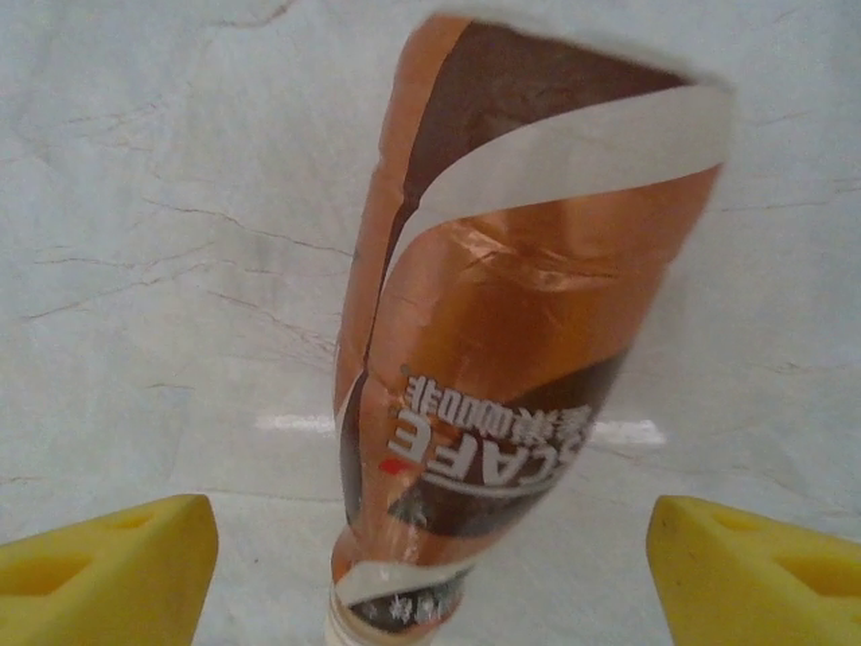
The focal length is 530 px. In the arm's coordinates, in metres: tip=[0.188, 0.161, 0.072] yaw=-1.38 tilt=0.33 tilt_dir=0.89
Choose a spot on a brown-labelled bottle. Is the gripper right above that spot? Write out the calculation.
Brown-labelled bottle: pixel (511, 337)
Where the gripper would land: (439, 504)
Offset right in the picture ≈ 0.013 m
Offset up in the picture ≈ 0.034 m
Picture right, in the arm's axes = (cos(yaw), sin(yaw)) = (cos(-1.38), sin(-1.38)) = (0.190, -0.982)
Picture up, in the arm's axes = (-sin(yaw), cos(yaw)) = (0.982, 0.190)
Move = offset right * picture right + offset up * picture up = 0.013 * (0.190, -0.982) + 0.034 * (0.982, 0.190) = (0.036, -0.006) m
Target = tip + move = (0.188, 0.161) + (0.036, -0.006) = (0.224, 0.155) m
Length of the move = sqrt(0.036^2 + (-0.006)^2) = 0.036 m
Lined up (within 0.02 m)? 0.036 >= 0.02, so no
